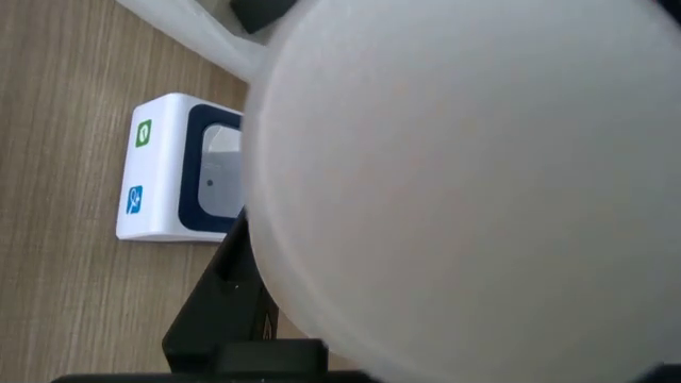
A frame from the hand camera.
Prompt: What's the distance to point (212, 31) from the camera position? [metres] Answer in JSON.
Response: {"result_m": 0.254}

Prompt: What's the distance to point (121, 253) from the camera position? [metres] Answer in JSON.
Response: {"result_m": 0.214}

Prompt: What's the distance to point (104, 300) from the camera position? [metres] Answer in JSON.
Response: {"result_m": 0.203}

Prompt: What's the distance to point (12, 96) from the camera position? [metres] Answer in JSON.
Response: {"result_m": 0.180}

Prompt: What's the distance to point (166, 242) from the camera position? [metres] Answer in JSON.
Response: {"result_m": 0.229}

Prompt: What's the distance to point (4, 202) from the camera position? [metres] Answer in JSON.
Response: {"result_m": 0.174}

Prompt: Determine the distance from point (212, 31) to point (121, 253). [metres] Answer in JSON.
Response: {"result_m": 0.167}

